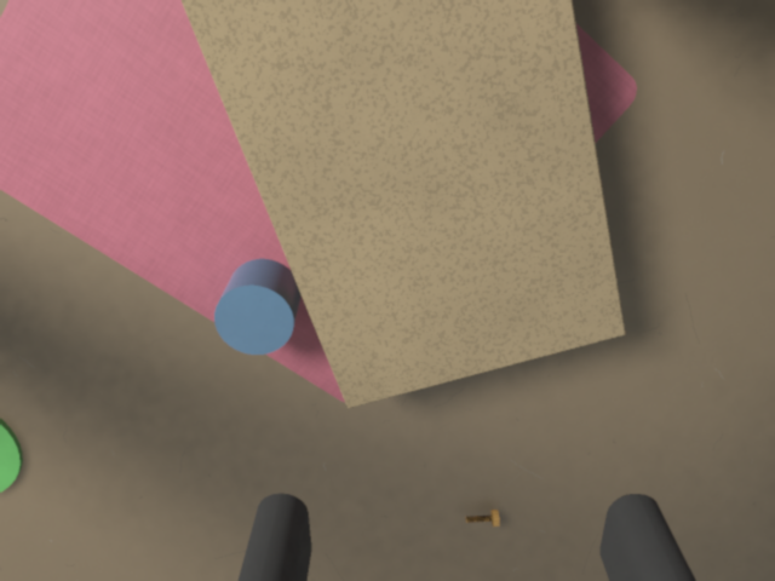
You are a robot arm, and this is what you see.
> Given the gripper's current pointing direction, how far ahead of the fingertips is the cylinder? I need it in mm. No need to be exact.
217 millimeters ahead.
> How far to the left or right of where the gripper is pointing is the cylinder? I need it in mm. No need to be exact.
Probably 89 millimeters left.
> Tell me how far the end effector's fingertips are from the box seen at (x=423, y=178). I need it in mm. No need to be exact.
roughly 206 millimeters
